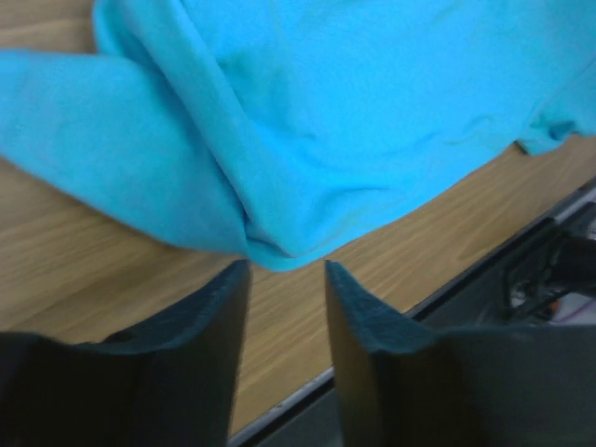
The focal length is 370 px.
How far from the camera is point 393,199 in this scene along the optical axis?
0.25m

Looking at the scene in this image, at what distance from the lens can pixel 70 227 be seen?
152 mm

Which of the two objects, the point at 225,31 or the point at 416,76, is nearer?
the point at 225,31

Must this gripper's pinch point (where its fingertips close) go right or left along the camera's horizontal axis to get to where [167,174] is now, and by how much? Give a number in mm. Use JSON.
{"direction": "left", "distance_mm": 49}

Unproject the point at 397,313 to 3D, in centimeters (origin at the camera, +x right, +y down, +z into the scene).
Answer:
(2.4, 2.1, 9.0)

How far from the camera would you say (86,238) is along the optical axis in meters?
0.16

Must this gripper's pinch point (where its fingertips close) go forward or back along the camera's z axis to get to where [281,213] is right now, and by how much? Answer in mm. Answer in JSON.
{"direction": "forward", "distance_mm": 23}

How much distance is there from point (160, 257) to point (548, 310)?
1.488 feet

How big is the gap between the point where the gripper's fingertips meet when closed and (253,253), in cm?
3.5

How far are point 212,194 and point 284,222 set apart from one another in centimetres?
3.7

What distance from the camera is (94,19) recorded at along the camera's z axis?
0.12 m

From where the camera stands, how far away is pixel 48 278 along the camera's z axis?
0.498ft

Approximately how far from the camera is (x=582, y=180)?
0.42 metres

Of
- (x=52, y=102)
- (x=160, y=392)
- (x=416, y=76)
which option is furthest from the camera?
(x=416, y=76)

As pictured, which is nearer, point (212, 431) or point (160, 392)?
point (160, 392)

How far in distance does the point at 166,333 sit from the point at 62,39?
126 millimetres

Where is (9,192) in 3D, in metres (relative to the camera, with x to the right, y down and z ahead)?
(-0.111, -0.014, 0.138)

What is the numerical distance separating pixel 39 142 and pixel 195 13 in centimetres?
7.1

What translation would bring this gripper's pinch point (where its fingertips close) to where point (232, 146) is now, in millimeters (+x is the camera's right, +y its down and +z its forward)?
(-21, -49, -6)

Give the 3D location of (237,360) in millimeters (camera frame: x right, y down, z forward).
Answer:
(-21, 45, 123)

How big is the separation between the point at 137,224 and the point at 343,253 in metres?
0.13

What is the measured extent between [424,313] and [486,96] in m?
0.18

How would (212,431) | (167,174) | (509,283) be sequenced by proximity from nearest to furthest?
(212,431) < (167,174) < (509,283)

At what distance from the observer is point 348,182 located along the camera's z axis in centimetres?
22.2

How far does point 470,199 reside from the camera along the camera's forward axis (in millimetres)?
307

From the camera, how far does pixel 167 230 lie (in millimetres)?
160

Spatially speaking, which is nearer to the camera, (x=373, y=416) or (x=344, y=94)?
(x=373, y=416)
